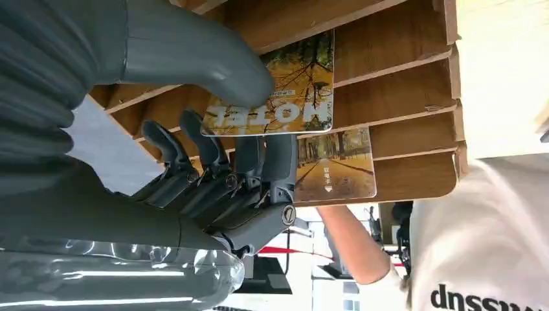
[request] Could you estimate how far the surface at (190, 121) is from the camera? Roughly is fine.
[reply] approx. 169 mm
